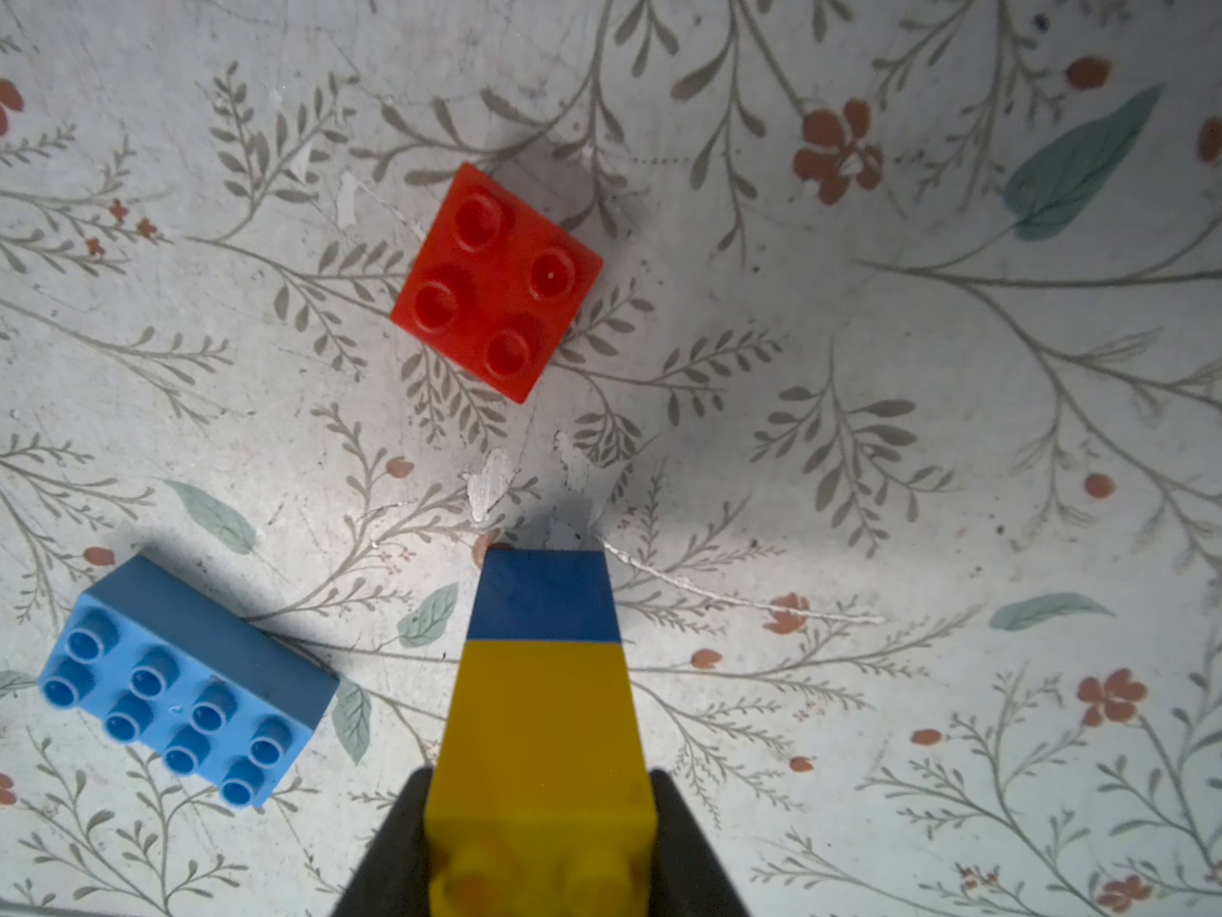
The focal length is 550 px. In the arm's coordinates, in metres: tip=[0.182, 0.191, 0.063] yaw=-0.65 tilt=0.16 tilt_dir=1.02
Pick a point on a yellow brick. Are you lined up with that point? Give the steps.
Yellow brick: pixel (540, 821)
Where the gripper would land: (550, 799)
Error right in the picture ≈ -0.001 m
Error up in the picture ≈ 0.014 m (as if seen from straight overhead; perspective puts the point's pixel below the landing spot)
Picture right, in the arm's axes = (cos(yaw), sin(yaw)) = (cos(-0.65), sin(-0.65)) = (0.796, -0.605)
Picture up, in the arm's axes = (-sin(yaw), cos(yaw)) = (0.605, 0.796)
Move = error right × picture right + error up × picture up = -0.001 × (0.796, -0.605) + 0.014 × (0.605, 0.796) = (0.008, 0.012) m
Goal = tip + move = (0.182, 0.191) + (0.008, 0.012) = (0.190, 0.203) m
Distance to move = √(0.008² + 0.012²) = 0.014 m
Lined up (within 0.02 m)? 0.014 < 0.02, so yes
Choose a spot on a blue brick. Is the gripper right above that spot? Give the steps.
Blue brick: pixel (188, 685)
Where the gripper would land: (550, 799)
Error right in the picture ≈ -0.091 m
Error up in the picture ≈ -0.010 m (as if seen from straight overhead; perspective puts the point's pixel above the landing spot)
Picture right, in the arm's axes = (cos(yaw), sin(yaw)) = (cos(-0.65), sin(-0.65)) = (0.796, -0.605)
Picture up, in the arm's axes = (-sin(yaw), cos(yaw)) = (0.605, 0.796)
Move = error right × picture right + error up × picture up = -0.091 × (0.796, -0.605) + (-0.010) × (0.605, 0.796) = (-0.078, 0.047) m
Goal = tip + move = (0.182, 0.191) + (-0.078, 0.047) = (0.104, 0.238) m
Distance to move = √((-0.078)² + 0.047²) = 0.091 m
Lined up (within 0.02 m)? 0.091 ≥ 0.02, so no
